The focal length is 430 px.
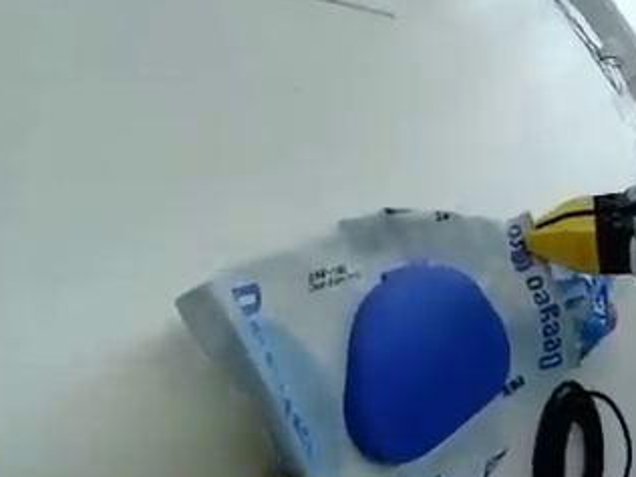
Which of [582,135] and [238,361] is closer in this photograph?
[238,361]

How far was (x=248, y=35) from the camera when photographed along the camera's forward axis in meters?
0.20

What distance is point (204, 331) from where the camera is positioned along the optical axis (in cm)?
11.1

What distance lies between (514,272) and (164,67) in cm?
20.5

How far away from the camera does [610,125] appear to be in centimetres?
65.6

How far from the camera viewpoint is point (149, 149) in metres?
0.15

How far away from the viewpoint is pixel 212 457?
12.1 cm

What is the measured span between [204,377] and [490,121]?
11.29 inches

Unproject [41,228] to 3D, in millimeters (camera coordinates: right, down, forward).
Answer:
(-91, -6, 119)

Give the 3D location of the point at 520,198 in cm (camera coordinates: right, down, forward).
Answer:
(15.0, -3.4, 29.1)

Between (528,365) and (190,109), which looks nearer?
(190,109)

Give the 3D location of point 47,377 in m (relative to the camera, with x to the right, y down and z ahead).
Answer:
(-0.082, 0.039, 0.104)

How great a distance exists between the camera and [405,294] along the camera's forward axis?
155mm

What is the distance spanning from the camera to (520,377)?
0.20m

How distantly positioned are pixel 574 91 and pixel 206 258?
2.155 ft

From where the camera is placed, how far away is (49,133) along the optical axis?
13.1 centimetres

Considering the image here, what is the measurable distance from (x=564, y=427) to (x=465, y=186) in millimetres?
164

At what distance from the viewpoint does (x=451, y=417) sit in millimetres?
153

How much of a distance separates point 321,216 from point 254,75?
0.254ft

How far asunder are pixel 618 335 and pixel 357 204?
332 mm

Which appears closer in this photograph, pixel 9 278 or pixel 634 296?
pixel 9 278

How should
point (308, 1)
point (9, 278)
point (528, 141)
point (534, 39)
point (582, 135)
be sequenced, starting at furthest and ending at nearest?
point (534, 39) → point (582, 135) → point (528, 141) → point (308, 1) → point (9, 278)

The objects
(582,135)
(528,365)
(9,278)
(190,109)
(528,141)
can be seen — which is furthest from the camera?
(582,135)
